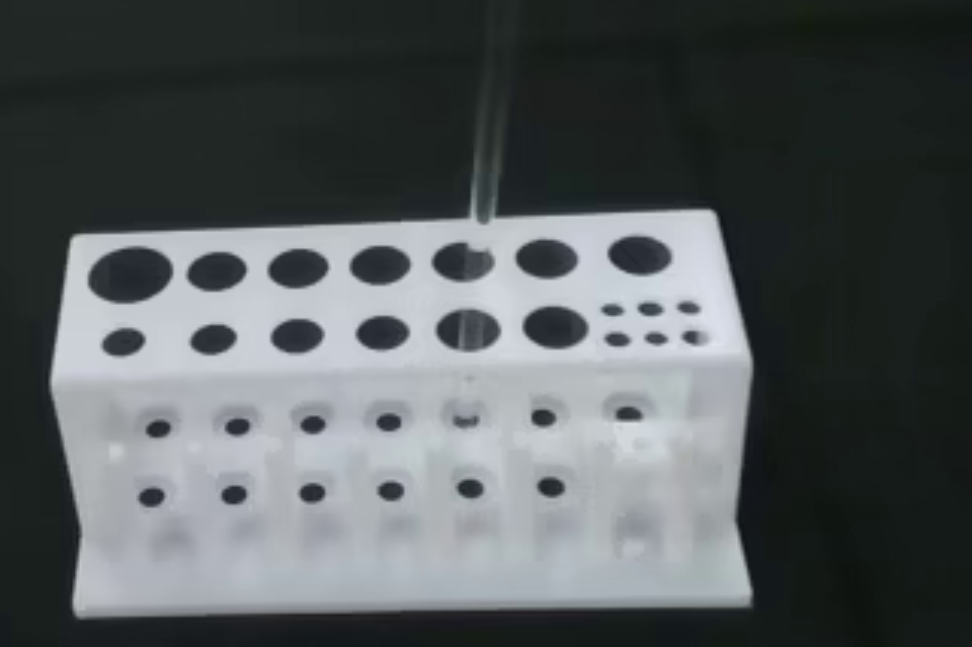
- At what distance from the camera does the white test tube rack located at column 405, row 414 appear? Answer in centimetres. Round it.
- 62 centimetres
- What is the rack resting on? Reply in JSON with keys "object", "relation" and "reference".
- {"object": "rack", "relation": "on", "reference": "dark surface"}
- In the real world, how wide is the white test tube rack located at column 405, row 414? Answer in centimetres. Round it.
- 13 centimetres
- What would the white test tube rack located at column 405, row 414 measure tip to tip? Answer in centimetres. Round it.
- 23 centimetres
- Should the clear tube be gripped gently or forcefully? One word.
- Gently
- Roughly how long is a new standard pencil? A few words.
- About 19 centimetres
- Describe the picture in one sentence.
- A white rack with round holes stands on a dark surface, with a thin clear tube upright at its top.
